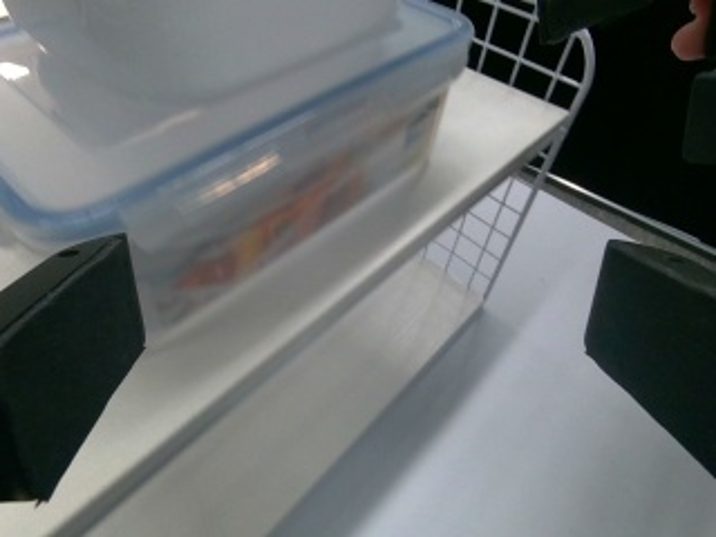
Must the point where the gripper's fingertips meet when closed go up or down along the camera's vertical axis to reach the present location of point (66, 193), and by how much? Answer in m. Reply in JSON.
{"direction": "up", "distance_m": 0.021}

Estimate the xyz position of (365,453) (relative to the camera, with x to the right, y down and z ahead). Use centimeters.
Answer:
(0.5, 13.4, 35.1)

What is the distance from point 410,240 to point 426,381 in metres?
0.212

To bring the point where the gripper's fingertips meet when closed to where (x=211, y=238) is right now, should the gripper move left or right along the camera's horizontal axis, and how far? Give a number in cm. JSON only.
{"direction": "left", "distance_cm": 5.0}

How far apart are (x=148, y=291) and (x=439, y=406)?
0.944ft

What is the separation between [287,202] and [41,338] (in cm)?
11.5

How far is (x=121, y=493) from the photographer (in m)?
0.141

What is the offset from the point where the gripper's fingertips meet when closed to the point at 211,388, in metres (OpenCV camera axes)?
(-0.052, 0.038, 0.046)

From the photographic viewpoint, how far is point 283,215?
17.5cm

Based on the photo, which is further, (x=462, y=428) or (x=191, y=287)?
(x=462, y=428)

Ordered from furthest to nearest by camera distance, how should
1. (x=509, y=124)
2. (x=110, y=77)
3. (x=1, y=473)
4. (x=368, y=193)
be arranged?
(x=509, y=124) > (x=368, y=193) > (x=110, y=77) > (x=1, y=473)

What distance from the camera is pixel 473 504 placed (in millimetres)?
337

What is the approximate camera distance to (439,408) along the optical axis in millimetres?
381

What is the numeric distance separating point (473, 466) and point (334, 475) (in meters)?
0.101

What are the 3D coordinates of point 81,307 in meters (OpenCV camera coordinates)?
(-0.044, 0.006, 0.074)

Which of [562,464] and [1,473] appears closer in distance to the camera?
[1,473]

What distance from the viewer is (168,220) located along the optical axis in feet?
0.423

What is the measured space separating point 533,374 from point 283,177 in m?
0.326

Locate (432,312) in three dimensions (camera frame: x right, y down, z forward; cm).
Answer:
(6.4, 3.8, 42.3)

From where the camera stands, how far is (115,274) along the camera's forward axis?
8.3 cm

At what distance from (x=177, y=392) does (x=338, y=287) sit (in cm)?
7.1

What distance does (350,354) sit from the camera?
15.21 inches

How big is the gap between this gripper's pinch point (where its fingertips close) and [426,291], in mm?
331

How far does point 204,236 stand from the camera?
0.147 meters

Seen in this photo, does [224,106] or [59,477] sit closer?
[59,477]

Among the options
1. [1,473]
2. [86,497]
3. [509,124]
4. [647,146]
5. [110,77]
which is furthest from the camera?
[647,146]

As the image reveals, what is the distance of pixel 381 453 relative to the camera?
0.353 metres
